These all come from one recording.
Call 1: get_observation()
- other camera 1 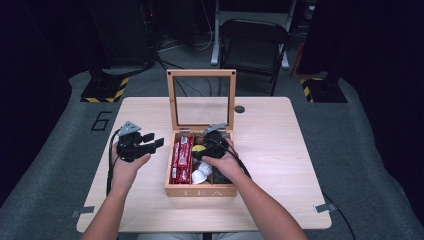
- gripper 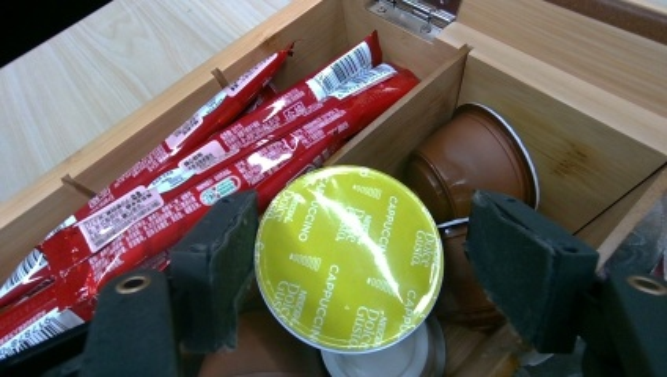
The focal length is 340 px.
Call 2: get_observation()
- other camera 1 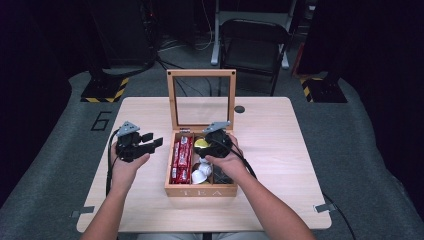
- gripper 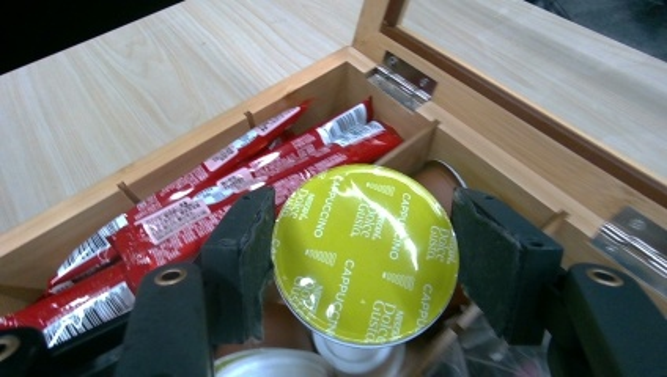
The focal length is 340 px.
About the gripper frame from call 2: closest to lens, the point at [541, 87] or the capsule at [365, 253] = the capsule at [365, 253]
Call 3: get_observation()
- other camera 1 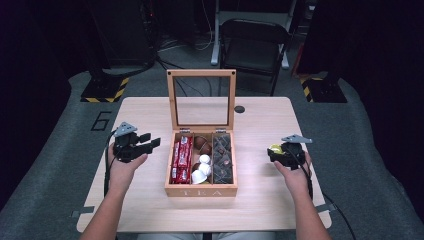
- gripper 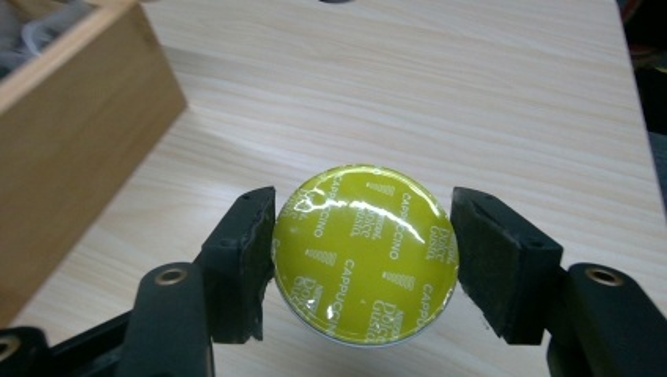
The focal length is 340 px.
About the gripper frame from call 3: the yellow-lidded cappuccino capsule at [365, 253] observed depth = 8 cm
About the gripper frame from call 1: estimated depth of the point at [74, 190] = 13 cm
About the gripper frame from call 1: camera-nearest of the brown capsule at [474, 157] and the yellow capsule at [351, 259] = the yellow capsule
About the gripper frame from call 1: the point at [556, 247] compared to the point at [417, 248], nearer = the point at [556, 247]
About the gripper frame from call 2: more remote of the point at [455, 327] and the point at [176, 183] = the point at [176, 183]
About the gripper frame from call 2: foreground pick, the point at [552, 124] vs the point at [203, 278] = the point at [203, 278]
